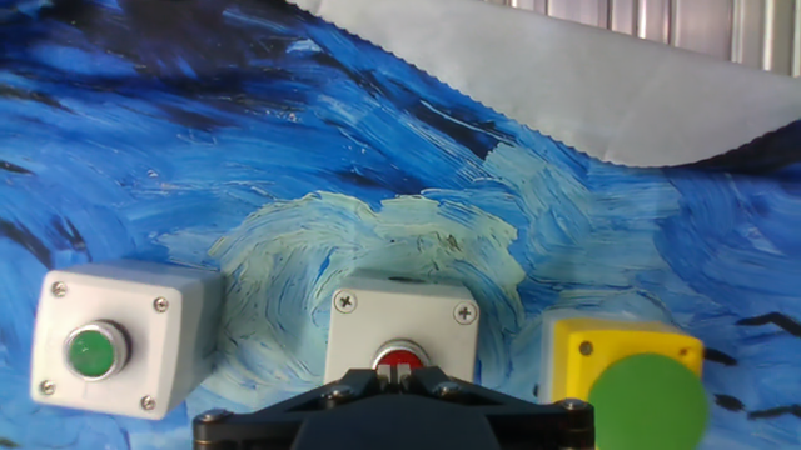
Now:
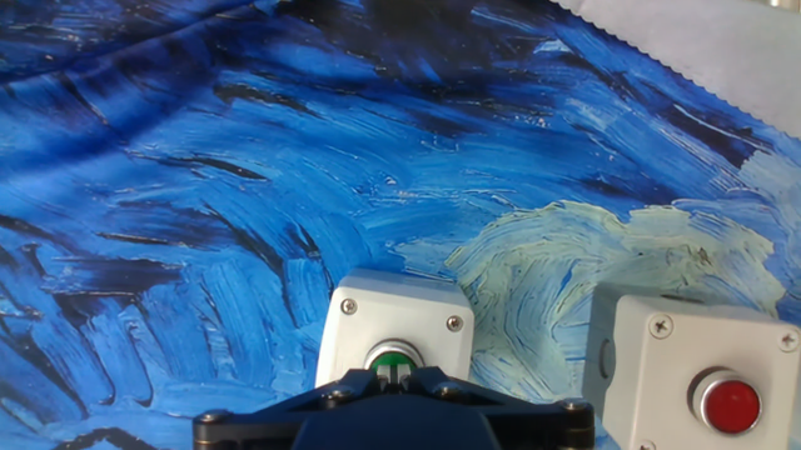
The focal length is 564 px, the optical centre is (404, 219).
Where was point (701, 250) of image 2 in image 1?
[450, 237]
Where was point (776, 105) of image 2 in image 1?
[513, 99]
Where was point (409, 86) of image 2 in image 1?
[168, 83]
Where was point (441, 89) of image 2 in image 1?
[196, 85]
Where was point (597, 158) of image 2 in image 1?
[350, 151]
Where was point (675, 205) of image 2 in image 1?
[424, 195]
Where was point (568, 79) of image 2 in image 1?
[320, 77]
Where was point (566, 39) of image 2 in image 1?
[316, 39]
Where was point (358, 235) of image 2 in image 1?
[122, 227]
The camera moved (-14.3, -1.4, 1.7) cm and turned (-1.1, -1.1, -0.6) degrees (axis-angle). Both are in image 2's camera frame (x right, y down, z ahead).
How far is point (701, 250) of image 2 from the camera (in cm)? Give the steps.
Same point in image 1: (450, 237)
Lens distortion: small
With the camera's turn undone = (450, 237) rotated by (1.1, 1.1, 0.6) degrees = (461, 227)
Parallax in x = 461 - 701 = -240 px
Pixels from centre = 461 - 404 = 57 px
Depth = (focal length · move right - pixels from centre · move ahead) / parallax = (564 · (-14.3) - 57 · 1.7) / (-240) = (-8065.2 - 96.9) / (-240) = -8162.1 / (-240) = 34.0 cm
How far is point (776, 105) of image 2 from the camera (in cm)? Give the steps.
Same point in image 1: (513, 99)
Lens distortion: small
With the camera's turn undone = (513, 99) rotated by (1.1, 1.1, 0.6) degrees = (526, 88)
Parallax in x = 526 - 776 = -250 px
Pixels from centre = 526 - 404 = 122 px
Depth = (focal length · move right - pixels from centre · move ahead) / parallax = (564 · (-14.3) - 122 · 1.7) / (-250) = (-8065.2 - 207.4) / (-250) = -8272.6 / (-250) = 33.1 cm
